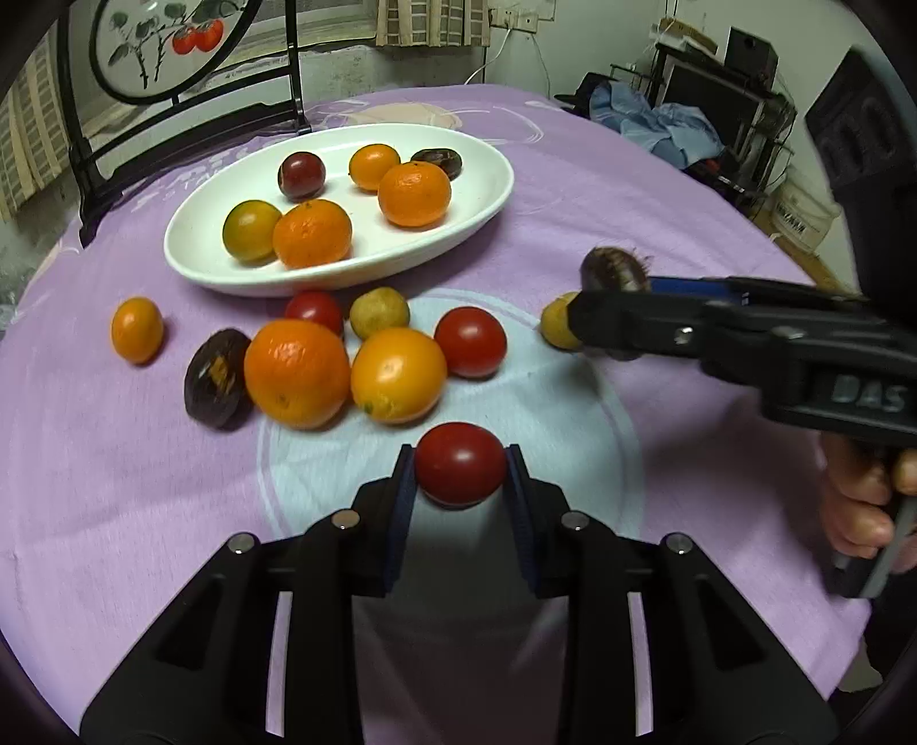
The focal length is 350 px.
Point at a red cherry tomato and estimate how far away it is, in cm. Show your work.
Position in the image: (459, 465)
Endpoints: (415, 469), (506, 462)
Size in the image = sqrt((506 - 415)**2 + (469 - 462)**2) = 91 px
Actual size ~ 2.9 cm
Distance from the camera = focal length * actual size / size in the image = 350 * 2.9 / 91 = 11.2 cm
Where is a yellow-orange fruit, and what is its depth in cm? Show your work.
Position in the image: (398, 375)
Endpoints: (381, 424), (414, 329)
Size in the image = sqrt((414 - 381)**2 + (424 - 329)**2) = 101 px
Actual size ~ 3.7 cm
Distance from the camera = focal length * actual size / size in the image = 350 * 3.7 / 101 = 12.8 cm
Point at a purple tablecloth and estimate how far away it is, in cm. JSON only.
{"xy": [573, 189], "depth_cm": 27.3}
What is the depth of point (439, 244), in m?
0.163
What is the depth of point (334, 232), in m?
0.166
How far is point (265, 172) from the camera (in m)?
0.253
